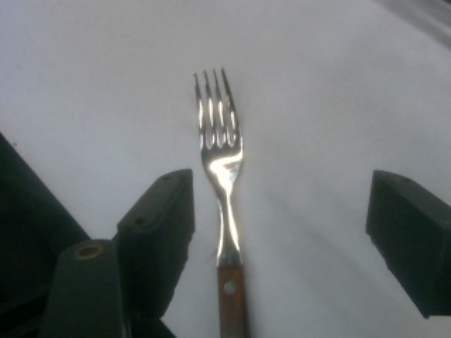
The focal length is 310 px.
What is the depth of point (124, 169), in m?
0.18
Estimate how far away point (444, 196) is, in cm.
15.8
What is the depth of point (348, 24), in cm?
18.8
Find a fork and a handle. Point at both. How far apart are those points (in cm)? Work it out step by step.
Fork: pixel (221, 141), depth ≈ 17.9 cm
Handle: pixel (230, 273), depth ≈ 15.7 cm
Offset across the image ≈ 7.0 cm
Depth offset = 17.9 - 15.7 = 2.2 cm
Total distance = √(offset across the image² + depth offset²) = √(7.0² + 2.2²) = 7.3 cm
